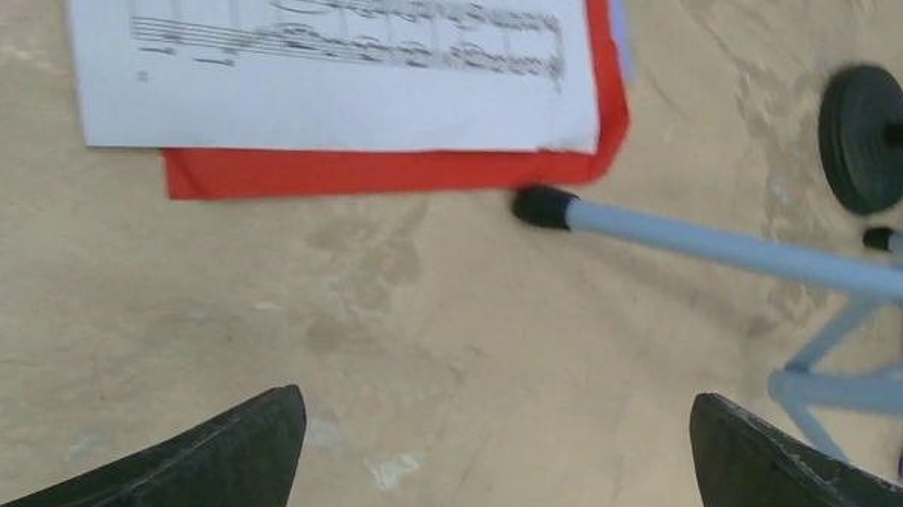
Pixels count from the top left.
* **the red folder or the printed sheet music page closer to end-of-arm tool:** The red folder
